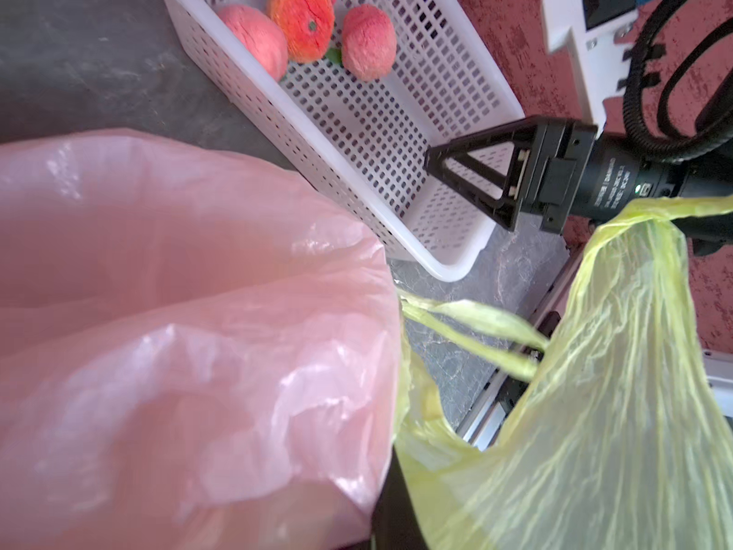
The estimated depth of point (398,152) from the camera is 40.2 cm.
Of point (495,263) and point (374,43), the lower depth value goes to point (374,43).
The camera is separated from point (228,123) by 29.7 cm.
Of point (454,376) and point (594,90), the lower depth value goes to point (594,90).
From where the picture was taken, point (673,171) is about 18.5 cm away.
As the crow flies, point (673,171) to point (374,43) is 28.7 cm.
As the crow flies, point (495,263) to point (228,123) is 39.1 cm.
